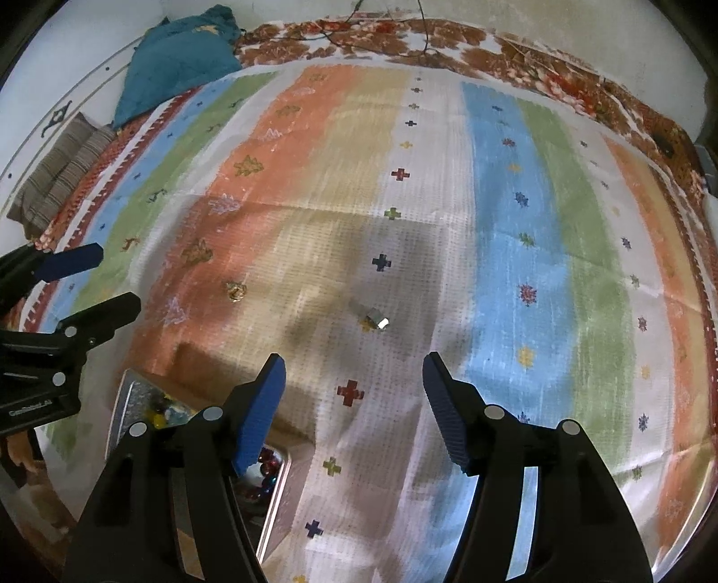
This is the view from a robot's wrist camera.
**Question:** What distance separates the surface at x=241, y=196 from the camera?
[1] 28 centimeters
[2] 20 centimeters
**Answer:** [1]

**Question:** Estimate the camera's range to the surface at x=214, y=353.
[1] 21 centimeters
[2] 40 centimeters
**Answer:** [1]

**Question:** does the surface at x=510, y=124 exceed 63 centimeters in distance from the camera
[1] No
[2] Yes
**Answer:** [1]

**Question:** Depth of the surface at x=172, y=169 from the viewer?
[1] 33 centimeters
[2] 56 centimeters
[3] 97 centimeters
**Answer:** [1]

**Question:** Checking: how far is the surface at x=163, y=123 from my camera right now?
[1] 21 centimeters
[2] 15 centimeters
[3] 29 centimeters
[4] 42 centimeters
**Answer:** [4]

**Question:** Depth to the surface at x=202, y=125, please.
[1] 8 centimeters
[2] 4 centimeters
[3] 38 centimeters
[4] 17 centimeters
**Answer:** [3]

